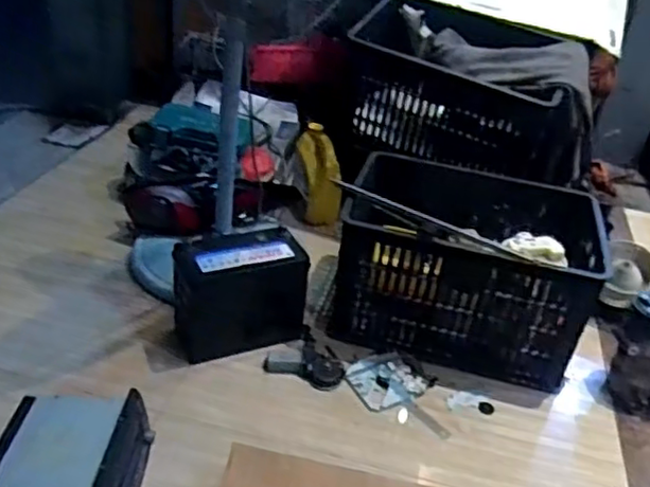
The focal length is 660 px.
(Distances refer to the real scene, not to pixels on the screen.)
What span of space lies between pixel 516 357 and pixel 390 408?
0.278 meters

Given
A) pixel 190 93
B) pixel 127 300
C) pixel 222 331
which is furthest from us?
pixel 190 93

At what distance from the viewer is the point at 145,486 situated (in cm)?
101.8

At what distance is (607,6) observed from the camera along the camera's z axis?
6.143ft

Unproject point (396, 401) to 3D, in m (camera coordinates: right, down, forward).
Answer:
(0.133, 0.296, 1.242)

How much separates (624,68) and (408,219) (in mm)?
1409

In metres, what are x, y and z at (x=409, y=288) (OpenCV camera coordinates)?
(0.167, 0.089, 1.307)

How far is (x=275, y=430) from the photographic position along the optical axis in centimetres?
114.7

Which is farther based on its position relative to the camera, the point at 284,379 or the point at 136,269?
the point at 136,269

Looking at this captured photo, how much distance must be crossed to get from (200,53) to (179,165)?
0.663 m

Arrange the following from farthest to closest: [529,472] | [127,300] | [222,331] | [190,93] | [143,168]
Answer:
[190,93] > [143,168] > [127,300] > [222,331] > [529,472]

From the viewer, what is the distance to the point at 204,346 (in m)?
1.293

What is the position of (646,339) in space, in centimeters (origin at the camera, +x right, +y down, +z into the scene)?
(60.3, 18.0, 124.9)

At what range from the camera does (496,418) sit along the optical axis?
1.239m

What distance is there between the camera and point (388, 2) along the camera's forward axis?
5.836ft

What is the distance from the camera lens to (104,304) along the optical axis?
56.99 inches

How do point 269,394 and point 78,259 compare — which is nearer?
point 269,394

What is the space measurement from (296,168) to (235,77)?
56.6cm

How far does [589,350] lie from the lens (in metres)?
1.465

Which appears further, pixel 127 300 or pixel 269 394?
pixel 127 300

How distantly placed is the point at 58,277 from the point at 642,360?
123.0 centimetres

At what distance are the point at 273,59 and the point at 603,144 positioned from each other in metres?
1.198

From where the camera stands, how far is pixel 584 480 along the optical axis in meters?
1.163
